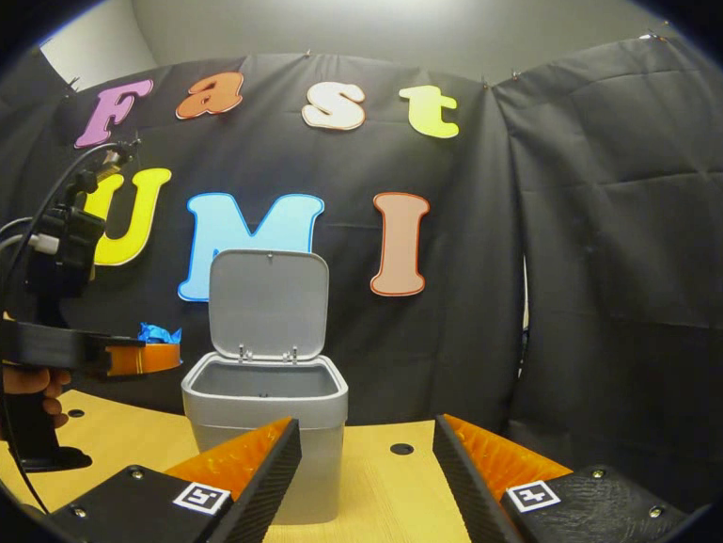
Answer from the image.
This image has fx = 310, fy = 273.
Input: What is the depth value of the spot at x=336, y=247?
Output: 72.5 cm
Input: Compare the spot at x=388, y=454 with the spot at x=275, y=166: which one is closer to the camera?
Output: the spot at x=388, y=454
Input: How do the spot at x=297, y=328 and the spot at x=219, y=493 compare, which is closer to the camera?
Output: the spot at x=219, y=493
